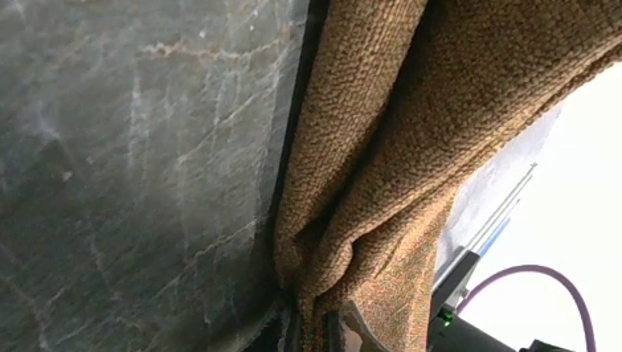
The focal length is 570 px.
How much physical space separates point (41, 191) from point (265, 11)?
1.60 inches

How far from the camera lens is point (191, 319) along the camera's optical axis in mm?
109

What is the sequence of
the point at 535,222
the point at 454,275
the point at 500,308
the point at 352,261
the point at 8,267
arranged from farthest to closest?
the point at 500,308 > the point at 535,222 > the point at 454,275 > the point at 352,261 > the point at 8,267

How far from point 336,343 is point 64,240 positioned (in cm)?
5.3

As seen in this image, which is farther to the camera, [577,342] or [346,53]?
[577,342]

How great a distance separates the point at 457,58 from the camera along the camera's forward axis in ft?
0.294

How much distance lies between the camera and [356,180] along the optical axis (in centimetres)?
10.3

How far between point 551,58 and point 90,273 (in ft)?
0.231

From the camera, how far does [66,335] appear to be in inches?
3.14

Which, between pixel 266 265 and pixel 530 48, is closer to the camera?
pixel 530 48

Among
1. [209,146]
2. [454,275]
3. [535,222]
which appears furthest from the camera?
[535,222]

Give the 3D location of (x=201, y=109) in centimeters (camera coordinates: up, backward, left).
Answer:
(0.9, -8.3, 1.6)

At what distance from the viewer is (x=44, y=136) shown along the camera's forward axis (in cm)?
6.2

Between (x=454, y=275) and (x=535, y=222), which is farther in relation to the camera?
(x=535, y=222)

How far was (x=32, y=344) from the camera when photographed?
0.245 feet

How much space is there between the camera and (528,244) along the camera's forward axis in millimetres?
657

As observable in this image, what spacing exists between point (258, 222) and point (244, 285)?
1.6 centimetres

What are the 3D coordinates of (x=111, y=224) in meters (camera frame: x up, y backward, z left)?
(-0.007, -0.078, 0.027)

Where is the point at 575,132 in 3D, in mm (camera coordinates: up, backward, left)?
(43, -588, -271)

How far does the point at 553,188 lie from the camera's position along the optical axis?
24.48 inches

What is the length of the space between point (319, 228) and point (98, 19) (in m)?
0.060

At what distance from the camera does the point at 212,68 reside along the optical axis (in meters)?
0.081

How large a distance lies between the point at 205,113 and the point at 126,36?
20 mm
